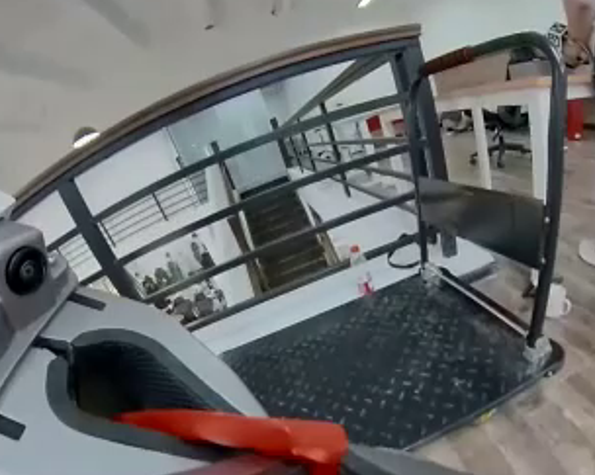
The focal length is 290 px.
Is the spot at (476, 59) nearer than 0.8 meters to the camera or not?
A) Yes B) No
A

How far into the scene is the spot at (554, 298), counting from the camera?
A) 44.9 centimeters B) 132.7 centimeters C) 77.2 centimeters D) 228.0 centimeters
C

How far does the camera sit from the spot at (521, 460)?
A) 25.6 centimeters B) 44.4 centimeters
B

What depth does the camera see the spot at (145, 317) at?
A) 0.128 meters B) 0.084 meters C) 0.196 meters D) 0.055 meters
A

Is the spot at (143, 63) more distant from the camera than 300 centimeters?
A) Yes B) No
A

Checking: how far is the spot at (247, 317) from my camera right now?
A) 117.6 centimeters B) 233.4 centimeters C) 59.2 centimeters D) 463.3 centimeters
A

